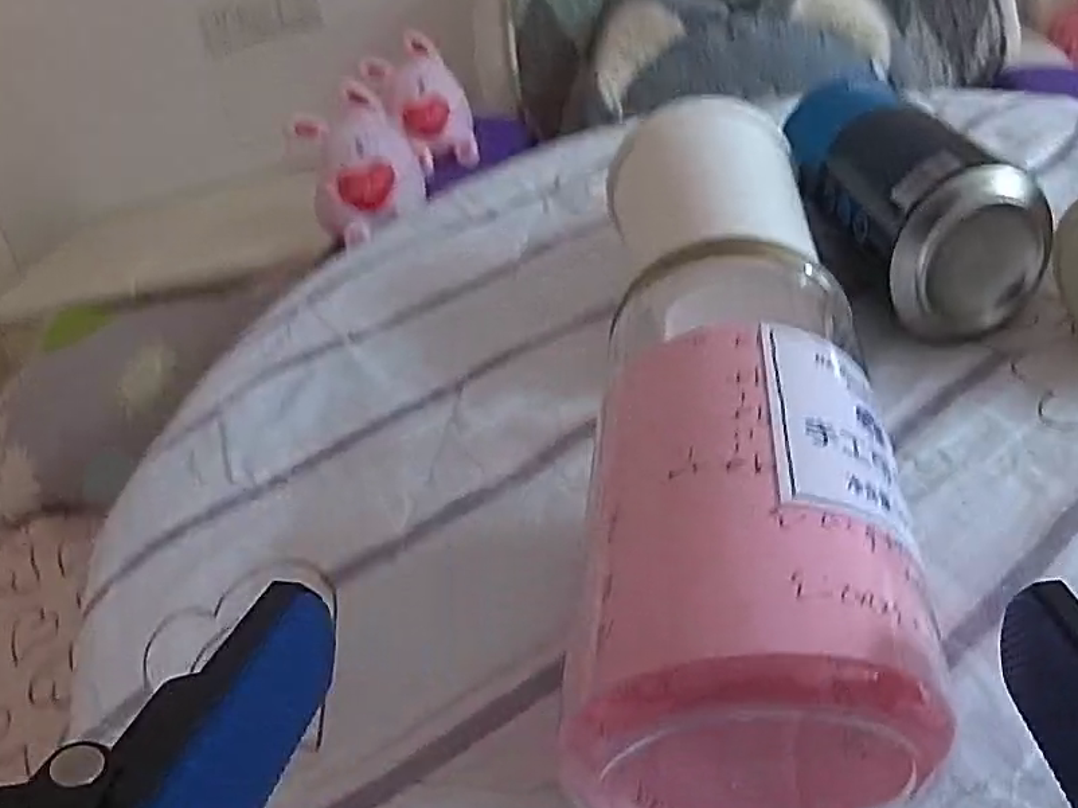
Is the breadth of the pink label seen at (750, 526) smaller than 0.1 meters?
yes
From the camera's point of view, is the dark can or the pink label seen at (750, 526) farther away? Reply in plain English.
When the pink label seen at (750, 526) and the dark can are compared by camera distance, the farther is the dark can.
